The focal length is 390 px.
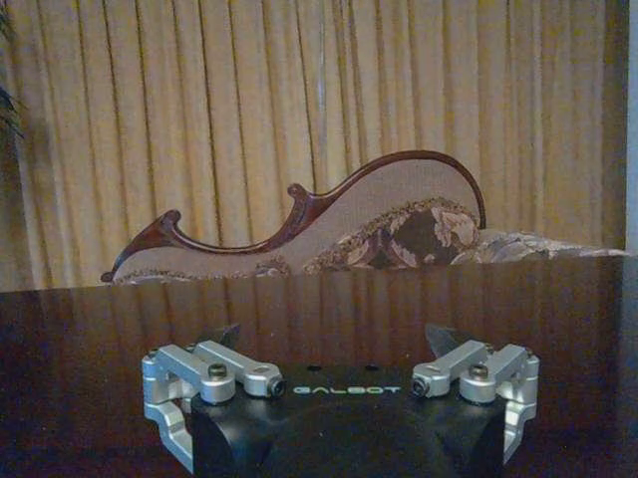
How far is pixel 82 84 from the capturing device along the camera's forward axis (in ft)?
7.103

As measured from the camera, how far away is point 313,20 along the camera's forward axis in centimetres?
210.8

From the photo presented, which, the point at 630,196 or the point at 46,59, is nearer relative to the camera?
the point at 630,196

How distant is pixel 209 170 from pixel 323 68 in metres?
0.846

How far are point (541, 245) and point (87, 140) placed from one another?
7.563 feet

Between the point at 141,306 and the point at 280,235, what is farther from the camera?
the point at 280,235

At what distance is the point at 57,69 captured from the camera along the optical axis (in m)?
2.159

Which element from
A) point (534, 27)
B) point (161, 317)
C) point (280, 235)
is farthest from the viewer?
point (534, 27)

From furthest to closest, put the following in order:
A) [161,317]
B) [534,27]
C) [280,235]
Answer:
1. [534,27]
2. [280,235]
3. [161,317]

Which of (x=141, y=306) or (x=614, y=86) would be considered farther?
(x=614, y=86)

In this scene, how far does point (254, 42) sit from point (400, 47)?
798 mm

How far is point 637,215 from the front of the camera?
175.0 cm

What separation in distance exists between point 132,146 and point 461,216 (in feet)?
5.928

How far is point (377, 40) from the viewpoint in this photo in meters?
2.129

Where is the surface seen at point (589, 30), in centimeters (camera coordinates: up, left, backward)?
(114.6, -149.1, -209.4)

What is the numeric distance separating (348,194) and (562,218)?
4.501ft

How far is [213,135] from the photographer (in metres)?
2.187

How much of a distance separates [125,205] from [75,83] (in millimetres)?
728

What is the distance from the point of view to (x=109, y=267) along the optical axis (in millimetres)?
2301

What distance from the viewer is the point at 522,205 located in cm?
222.4

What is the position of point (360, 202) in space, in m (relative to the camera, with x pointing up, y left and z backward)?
(0.164, -0.194, -1.646)

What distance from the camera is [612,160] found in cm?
214.7

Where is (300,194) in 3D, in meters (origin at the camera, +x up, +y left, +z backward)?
(0.206, 0.060, -1.711)
